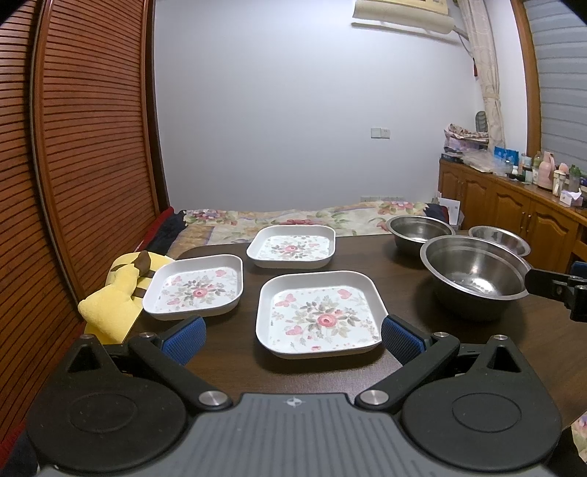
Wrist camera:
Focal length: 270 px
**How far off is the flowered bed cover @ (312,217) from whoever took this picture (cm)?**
about 146.4 centimetres

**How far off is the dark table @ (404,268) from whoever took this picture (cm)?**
about 42.4 centimetres

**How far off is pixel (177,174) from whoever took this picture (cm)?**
about 218.9 centimetres

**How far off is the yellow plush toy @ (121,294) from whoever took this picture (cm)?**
about 48.9 centimetres

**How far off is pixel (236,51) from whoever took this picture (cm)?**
about 173.0 centimetres

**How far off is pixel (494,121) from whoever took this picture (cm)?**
about 154.6 centimetres

